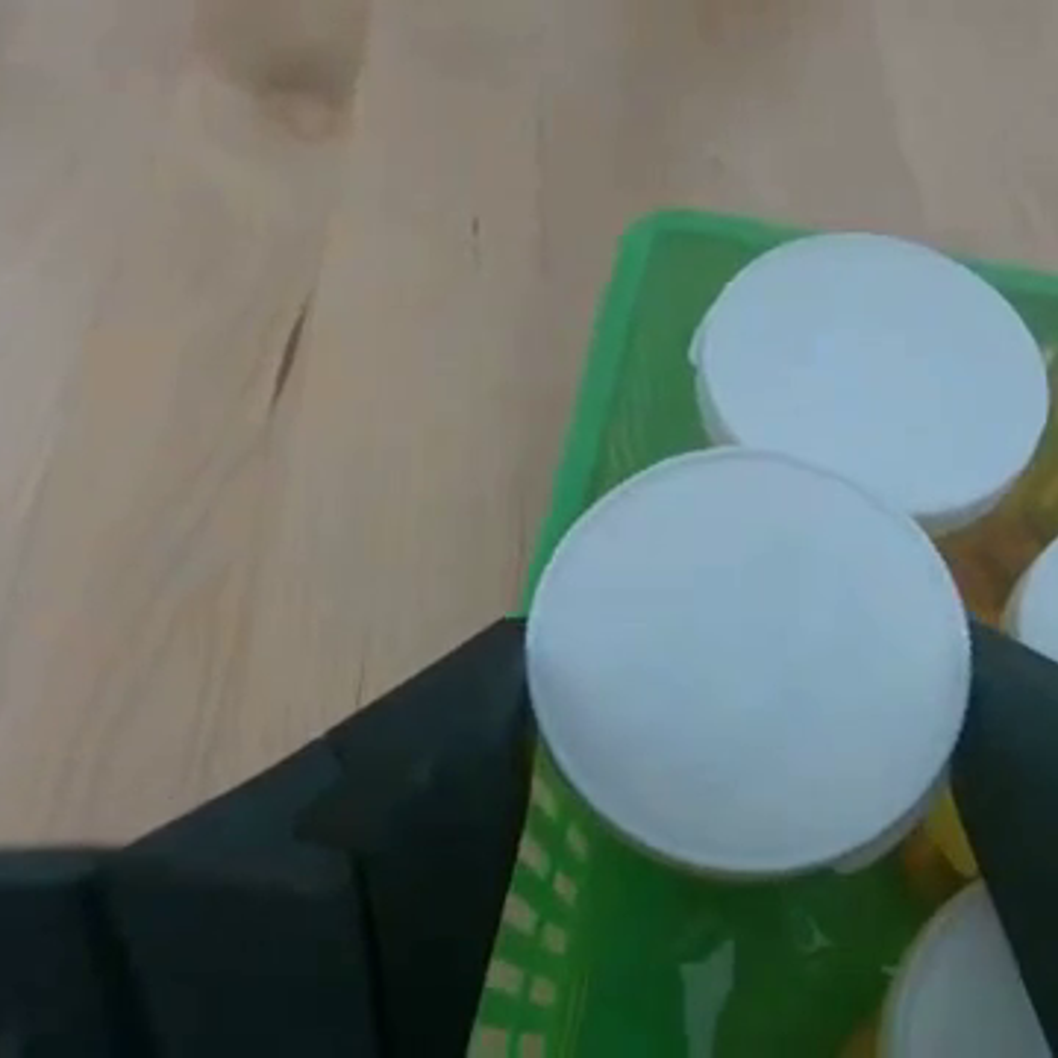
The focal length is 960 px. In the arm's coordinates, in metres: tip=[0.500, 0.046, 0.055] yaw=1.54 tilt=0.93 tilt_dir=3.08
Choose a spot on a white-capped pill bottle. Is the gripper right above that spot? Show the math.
White-capped pill bottle: at (747, 659)
Spot straight below the gripper: (735, 688)
Error right in the image ≈ -0.001 m
Error up in the image ≈ -0.004 m
Image right, in the arm's axes = (cos(yaw), sin(yaw)) = (cos(1.54), sin(1.54)) = (0.031, 1.000)
Image up, in the arm's axes = (-sin(yaw), cos(yaw)) = (-1.000, 0.031)
Move = error right · image right + error up · image up = -0.001 · (0.031, 1.000) + (-0.004) · (-1.000, 0.031) = (0.004, -0.001) m
Goal = tip + move = (0.500, 0.046) + (0.004, -0.001) = (0.504, 0.045) m
Distance to move = √(0.004² + (-0.001)²) = 0.004 m
Lined up (within 0.02 m)? 0.004 < 0.02, so yes
